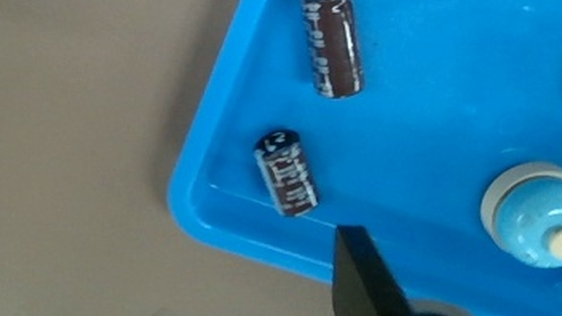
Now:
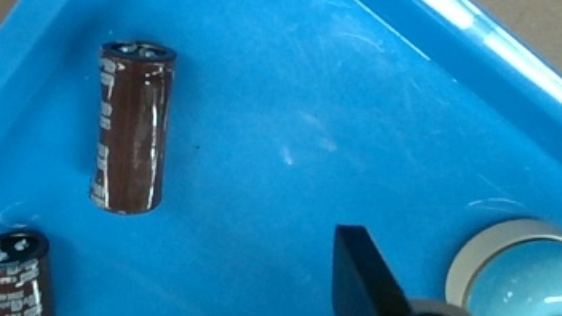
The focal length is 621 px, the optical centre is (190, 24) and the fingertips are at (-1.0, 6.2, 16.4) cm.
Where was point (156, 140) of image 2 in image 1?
[352, 46]
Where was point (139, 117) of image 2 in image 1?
[339, 34]
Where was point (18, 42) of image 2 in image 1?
[252, 11]
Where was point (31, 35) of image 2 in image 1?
[259, 5]
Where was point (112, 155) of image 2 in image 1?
[330, 62]
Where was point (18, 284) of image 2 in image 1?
[289, 161]
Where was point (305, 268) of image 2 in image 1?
[470, 105]
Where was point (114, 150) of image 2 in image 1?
[330, 59]
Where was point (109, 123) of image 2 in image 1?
[322, 43]
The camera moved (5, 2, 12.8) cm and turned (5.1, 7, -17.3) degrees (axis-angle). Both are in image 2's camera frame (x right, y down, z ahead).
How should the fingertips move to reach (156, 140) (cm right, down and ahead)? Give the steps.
Same point in image 1: (352, 46)
Lens distortion: small
Corrected for the turn = (352, 46) rotated by (-5.1, -7, 17.3) degrees = (254, 135)
Shift in x = 254 - 156 = 98 px
Pixels from centre = 254 - 190 = 64 px
Depth = (focal length * move right - pixels from centre * move ahead) / shift = (621 * 5 - 64 * 12.8) / 98 = (3105 - 819.2) / 98 = 2285.8 / 98 = 23.3 cm
Right of the camera = (x - centre x) * depth / focal length = (156 - 190) * 23.3 / 621 = -1.3 cm
Down from the camera = (y - centre y) * depth / focal length = (140 - 24) * 23.3 / 621 = 4.4 cm
From the fingertips = (right, down, depth) - fingertips = (-1.3, 4.4, 23.3) - (-1.0, 6.2, 16.4) = (-0.3, -1.8, 6.9) cm
Between the fingers? no
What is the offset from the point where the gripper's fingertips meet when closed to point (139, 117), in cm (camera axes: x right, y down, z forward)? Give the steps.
Same point in image 1: (339, 34)
Lens distortion: small
Corrected for the turn = (339, 34) rotated by (-5.1, -7, 17.3) degrees = (245, 120)
Shift in x = 245 - 139 = 106 px
Pixels from centre = 245 - 190 = 55 px
Depth = (focal length * move right - pixels from centre * move ahead) / shift = (621 * 5 - 55 * 12.8) / 106 = (3105 - 704) / 106 = 2401 / 106 = 22.7 cm
Right of the camera = (x - centre x) * depth / focal length = (139 - 190) * 22.7 / 621 = -1.9 cm
Down from the camera = (y - centre y) * depth / focal length = (117 - 24) * 22.7 / 621 = 3.4 cm
From the fingertips = (right, down, depth) - fingertips = (-1.9, 3.4, 22.7) - (-1.0, 6.2, 16.4) = (-0.9, -2.8, 6.3) cm
Between the fingers? no
